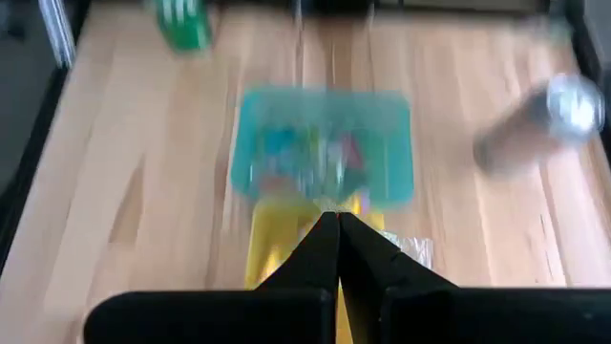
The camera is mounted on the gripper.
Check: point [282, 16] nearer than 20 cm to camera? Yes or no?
no
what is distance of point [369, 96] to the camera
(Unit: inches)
It's roughly 13.9 in from the lens.
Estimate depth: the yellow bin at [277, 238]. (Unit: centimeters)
Estimated at 32.9 cm.
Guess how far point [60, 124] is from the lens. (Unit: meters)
0.391 m, roughly.
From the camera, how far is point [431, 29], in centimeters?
I'd say 47.1 cm.
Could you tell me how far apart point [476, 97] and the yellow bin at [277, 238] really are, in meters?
Roughly 0.338 m.
